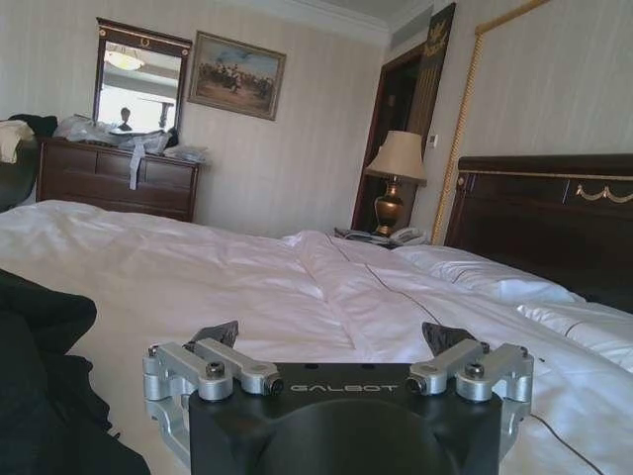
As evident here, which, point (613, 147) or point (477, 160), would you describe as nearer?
point (613, 147)

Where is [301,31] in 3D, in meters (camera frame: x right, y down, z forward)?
(-0.102, -1.967, 3.617)

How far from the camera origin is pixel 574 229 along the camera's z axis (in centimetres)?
152.5

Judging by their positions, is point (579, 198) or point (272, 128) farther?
point (272, 128)

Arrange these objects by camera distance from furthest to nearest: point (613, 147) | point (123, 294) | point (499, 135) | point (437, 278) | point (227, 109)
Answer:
point (227, 109) → point (499, 135) → point (613, 147) → point (437, 278) → point (123, 294)

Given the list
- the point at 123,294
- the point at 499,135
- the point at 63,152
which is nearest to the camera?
the point at 123,294

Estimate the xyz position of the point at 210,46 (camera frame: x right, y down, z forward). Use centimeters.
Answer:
(-91.4, -174.6, 345.2)

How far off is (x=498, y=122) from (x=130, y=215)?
76.59 inches

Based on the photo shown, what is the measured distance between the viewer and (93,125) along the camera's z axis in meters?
3.05

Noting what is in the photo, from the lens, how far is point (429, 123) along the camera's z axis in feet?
9.21

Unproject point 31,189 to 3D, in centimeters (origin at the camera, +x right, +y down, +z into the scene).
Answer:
(-240.8, -43.6, 328.6)

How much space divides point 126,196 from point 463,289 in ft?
9.17

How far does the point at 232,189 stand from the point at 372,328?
125.41 inches

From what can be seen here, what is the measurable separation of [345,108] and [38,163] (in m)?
2.72

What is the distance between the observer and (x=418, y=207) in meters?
2.81

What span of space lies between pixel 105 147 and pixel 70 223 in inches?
74.31

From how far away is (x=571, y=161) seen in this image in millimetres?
1568

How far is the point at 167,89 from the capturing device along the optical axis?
3411 millimetres

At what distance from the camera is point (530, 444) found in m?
0.48

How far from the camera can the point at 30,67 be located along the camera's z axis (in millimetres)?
3185

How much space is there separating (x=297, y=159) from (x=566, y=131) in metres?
2.53

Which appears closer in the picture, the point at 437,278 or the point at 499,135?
the point at 437,278

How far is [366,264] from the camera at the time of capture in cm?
138.0
